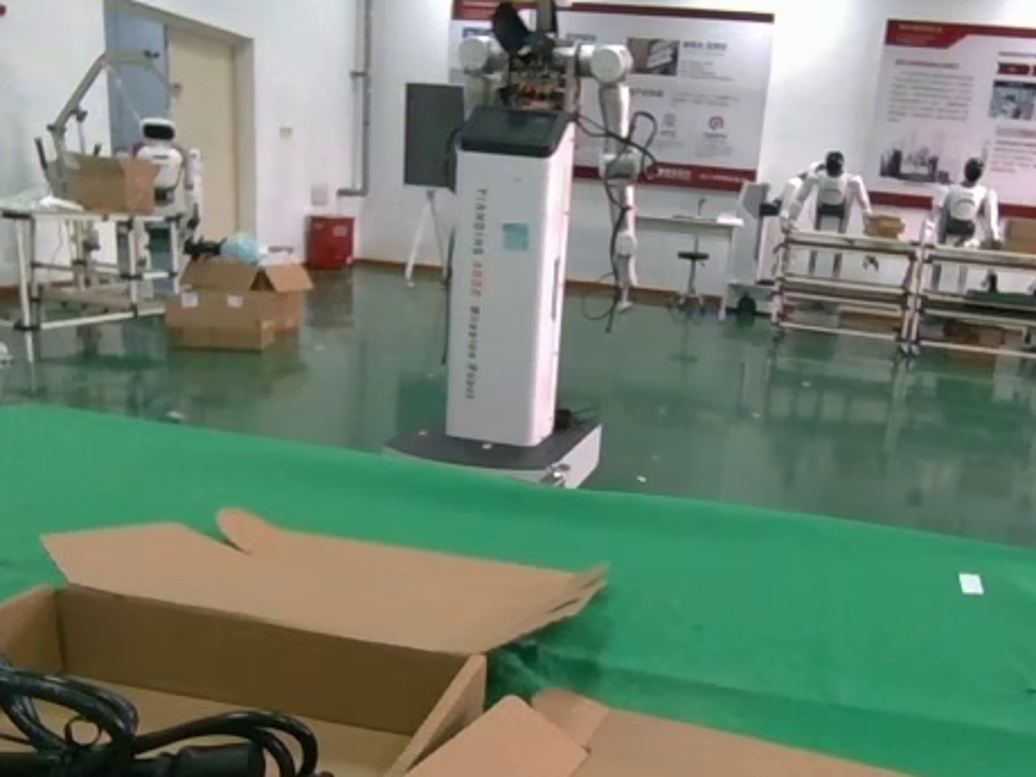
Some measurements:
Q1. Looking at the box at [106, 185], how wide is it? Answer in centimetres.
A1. 29.1 centimetres

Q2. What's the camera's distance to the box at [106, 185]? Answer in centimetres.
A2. 479.1 centimetres

